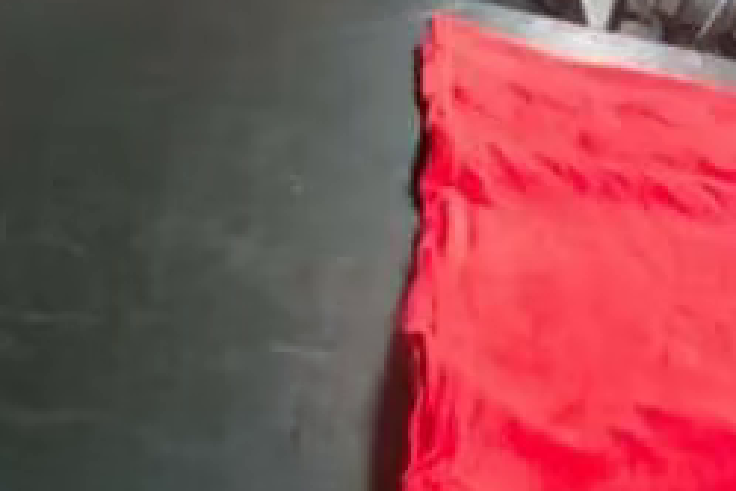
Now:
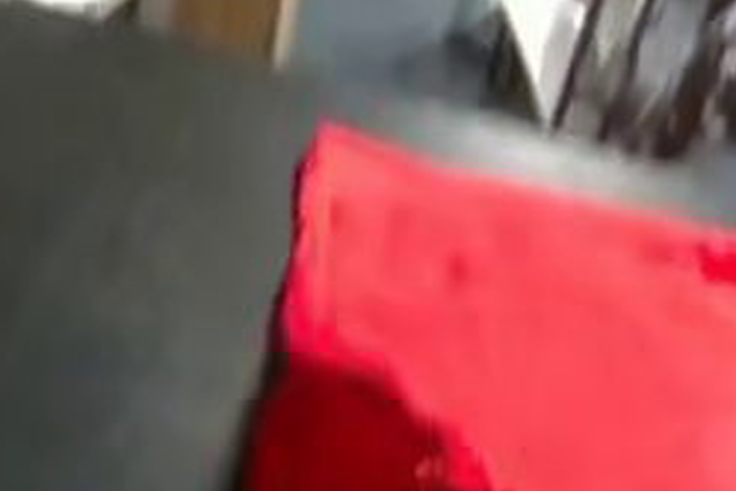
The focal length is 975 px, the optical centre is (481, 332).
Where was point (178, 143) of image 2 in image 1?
[280, 59]
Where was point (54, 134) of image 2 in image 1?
[149, 54]
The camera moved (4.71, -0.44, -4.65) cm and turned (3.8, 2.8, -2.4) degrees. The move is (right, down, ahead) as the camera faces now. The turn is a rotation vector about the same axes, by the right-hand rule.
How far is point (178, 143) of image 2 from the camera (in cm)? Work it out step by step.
In image 1: (280, 59)
Lens distortion: small
Without the rotation = (280, 59) rotated by (-3.8, -2.8, 2.4) degrees = (244, 116)
Shift in x = 244 − 178 = 66 px
Pixels from centre = 244 − 481 = -237 px
Depth = (focal length × move right − pixels from centre × move ahead) / shift = (975 × 4.71 − (-237) × (-4.65)) / 66 = (4592.25 − 1102.05) / 66 = 3490.2 / 66 = 52.9 cm
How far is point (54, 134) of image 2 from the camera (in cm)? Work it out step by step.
In image 1: (149, 54)
Lens distortion: small
Without the rotation = (149, 54) rotated by (-3.8, -2.8, 2.4) degrees = (112, 104)
Shift in x = 112 − 54 = 58 px
Pixels from centre = 112 − 481 = -369 px
Depth = (focal length × move right − pixels from centre × move ahead) / shift = (975 × 4.71 − (-369) × (-4.65)) / 58 = (4592.25 − 1715.85) / 58 = 2876.4 / 58 = 49.6 cm
